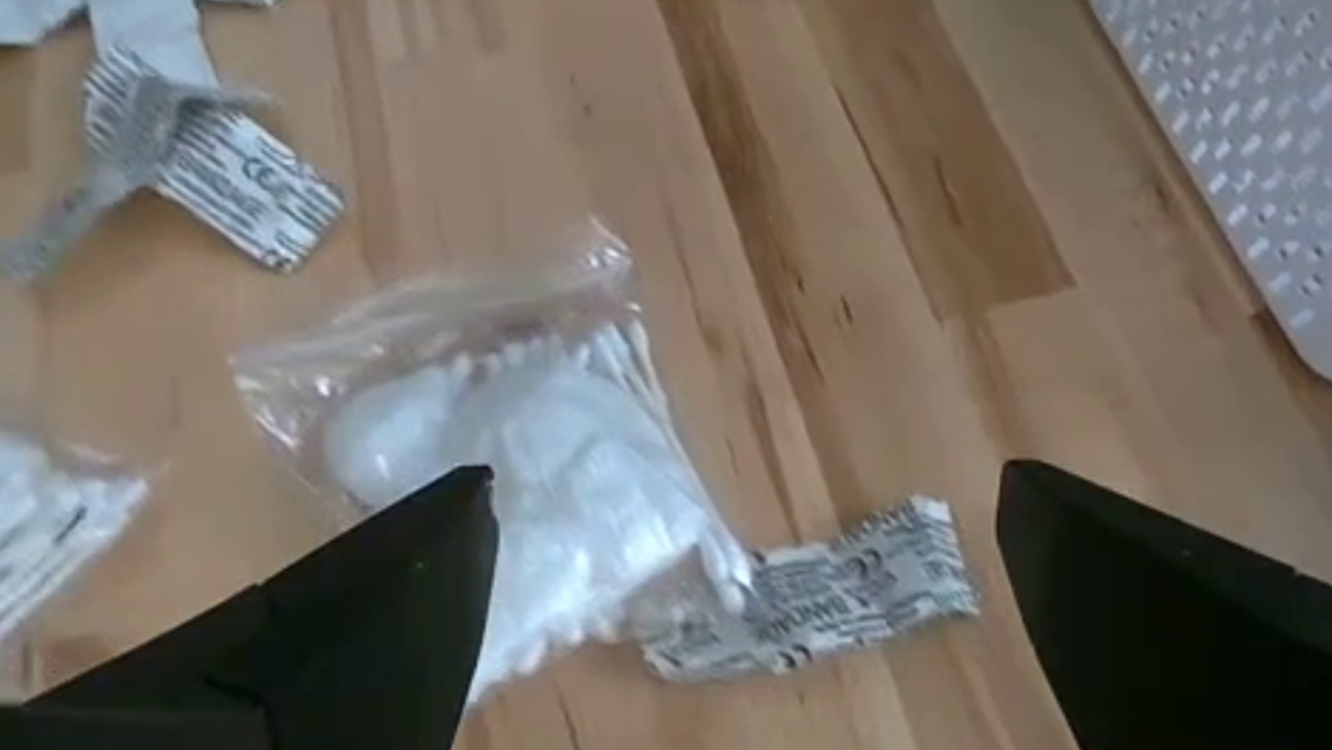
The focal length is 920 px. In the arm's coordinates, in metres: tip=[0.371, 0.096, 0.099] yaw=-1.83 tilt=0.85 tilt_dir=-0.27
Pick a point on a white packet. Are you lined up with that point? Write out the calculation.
White packet: pixel (478, 367)
Where the gripper would land if lowered vertically: (721, 642)
Offset right in the image: about -0.057 m
Offset up in the image: about 0.062 m
Image right, in the arm's axes = (cos(yaw), sin(yaw)) = (cos(-1.83), sin(-1.83)) = (-0.256, -0.967)
Image up, in the arm's axes = (-sin(yaw), cos(yaw)) = (0.967, -0.256)
Move = offset right * image right + offset up * image up = -0.057 * (-0.256, -0.967) + 0.062 * (0.967, -0.256) = (0.075, 0.039) m
Goal = tip + move = (0.371, 0.096) + (0.075, 0.039) = (0.446, 0.135) m
Distance to move = sqrt(0.075^2 + 0.039^2) = 0.085 m
Lined up (within 0.02 m)? 0.085 >= 0.02, so no
